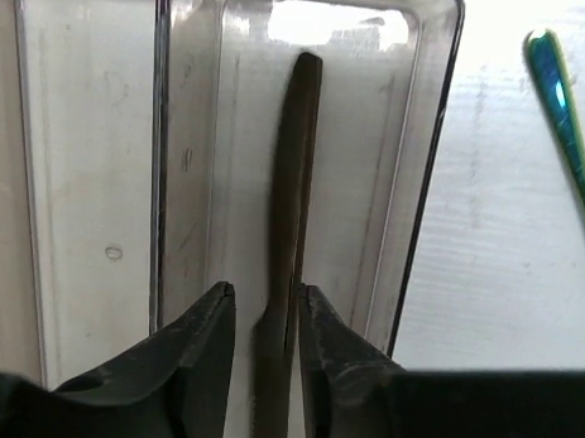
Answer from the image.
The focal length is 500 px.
Is the teal handle at (579, 171) within 0.05 meters of the gripper's line of approach?
=> no
What is the distance that the fingertips are from the dark knife at (296, 159) (m)?
=> 0.067
What distance separates the teal handle at (579, 171) from the camera (m)?
=> 0.187
